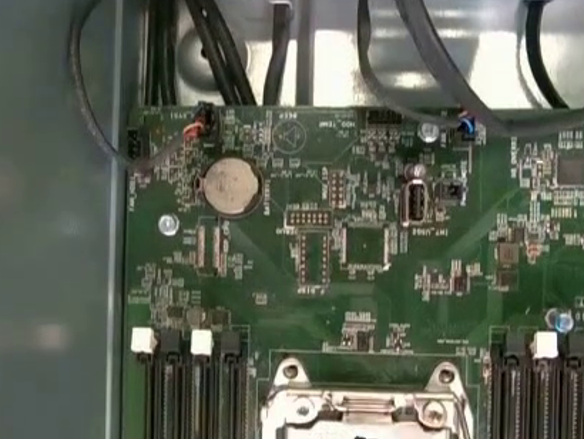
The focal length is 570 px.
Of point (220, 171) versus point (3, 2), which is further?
point (220, 171)

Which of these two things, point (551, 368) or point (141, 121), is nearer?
point (551, 368)

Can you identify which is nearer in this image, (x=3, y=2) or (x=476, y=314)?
(x=3, y=2)

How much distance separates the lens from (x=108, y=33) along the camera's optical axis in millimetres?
202

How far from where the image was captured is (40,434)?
15.8 centimetres

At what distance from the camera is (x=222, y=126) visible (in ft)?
0.697

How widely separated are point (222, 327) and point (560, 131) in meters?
0.142

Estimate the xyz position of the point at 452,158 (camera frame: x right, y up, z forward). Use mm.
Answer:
(58, 22, 205)

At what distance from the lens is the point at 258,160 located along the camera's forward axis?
0.691 feet

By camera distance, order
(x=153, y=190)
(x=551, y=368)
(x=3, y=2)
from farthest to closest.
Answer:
(x=153, y=190) → (x=551, y=368) → (x=3, y=2)

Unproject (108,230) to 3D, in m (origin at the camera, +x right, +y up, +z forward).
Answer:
(-0.066, -0.004, 0.204)

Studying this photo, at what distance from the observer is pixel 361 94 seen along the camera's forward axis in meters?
0.223

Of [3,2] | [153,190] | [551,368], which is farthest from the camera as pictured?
[153,190]

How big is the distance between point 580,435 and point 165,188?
17.3cm

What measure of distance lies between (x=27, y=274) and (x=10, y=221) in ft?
0.054

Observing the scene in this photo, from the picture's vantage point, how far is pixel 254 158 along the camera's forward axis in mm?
211

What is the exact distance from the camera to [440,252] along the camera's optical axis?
0.668ft

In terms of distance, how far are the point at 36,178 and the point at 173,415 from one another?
10.0 centimetres

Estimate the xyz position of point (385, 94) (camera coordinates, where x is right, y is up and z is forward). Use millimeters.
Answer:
(36, 48, 221)

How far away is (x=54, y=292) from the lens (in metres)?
0.167

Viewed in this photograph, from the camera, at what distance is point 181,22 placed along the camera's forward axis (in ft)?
0.762

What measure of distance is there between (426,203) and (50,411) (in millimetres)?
140

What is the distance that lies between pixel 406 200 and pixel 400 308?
0.041 m
